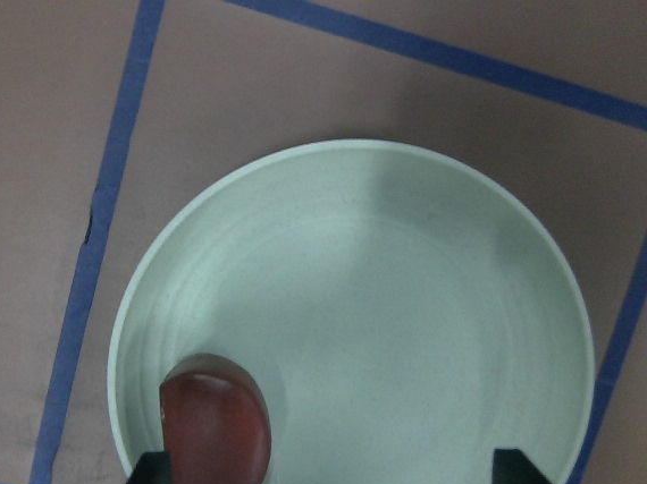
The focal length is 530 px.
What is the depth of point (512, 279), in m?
0.229
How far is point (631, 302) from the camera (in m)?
0.241
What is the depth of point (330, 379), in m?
0.238
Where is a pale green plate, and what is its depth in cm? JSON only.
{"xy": [401, 311], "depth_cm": 23.5}
